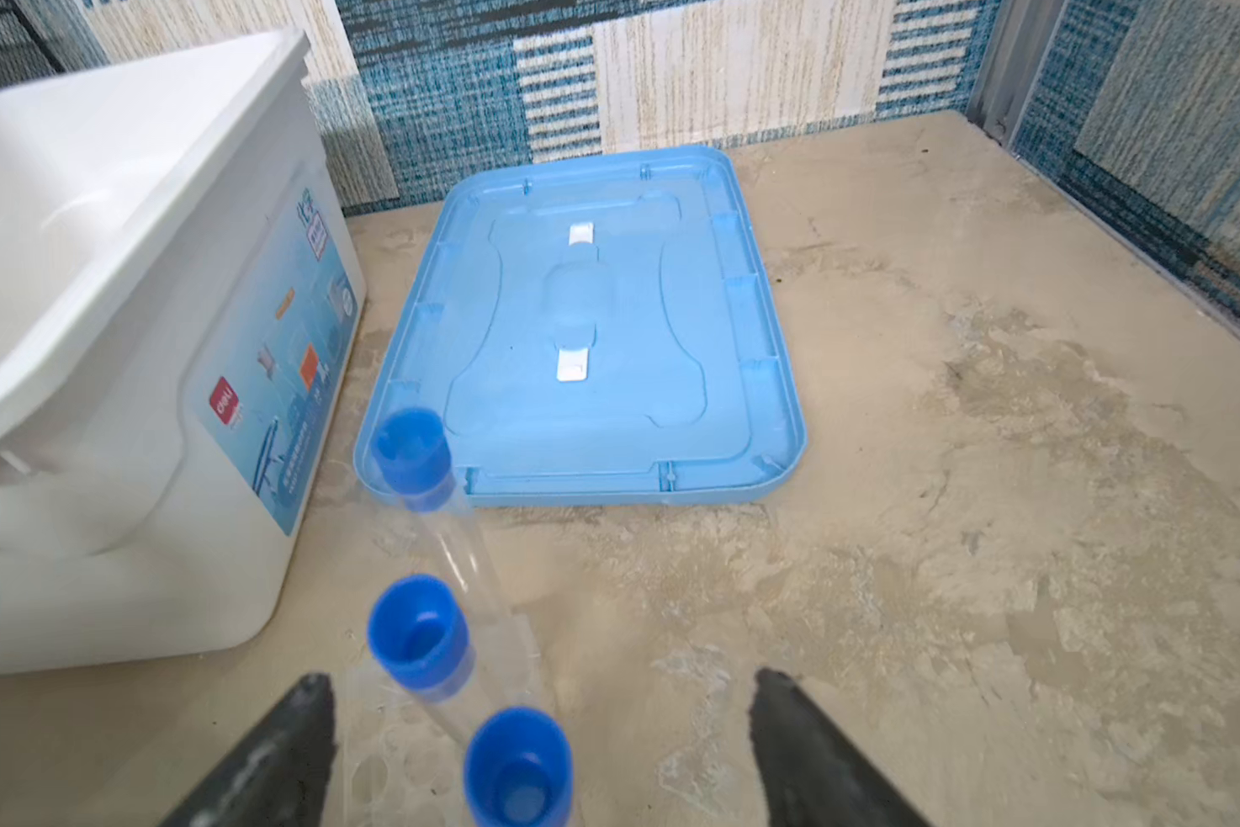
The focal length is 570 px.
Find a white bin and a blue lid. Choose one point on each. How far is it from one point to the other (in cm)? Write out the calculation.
White bin: pixel (56, 314), depth: about 16.5 cm
Blue lid: pixel (516, 762), depth: about 8.3 cm
Difference across the image: about 15.5 cm
Depth difference = 16.5 - 8.3 = 8.2 cm
Distance = sqrt(difference across the image^2 + depth difference^2) = sqrt(15.5^2 + 8.2^2) = 17.5 cm
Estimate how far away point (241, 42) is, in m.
0.356
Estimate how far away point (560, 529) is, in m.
0.291
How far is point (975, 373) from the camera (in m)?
0.312
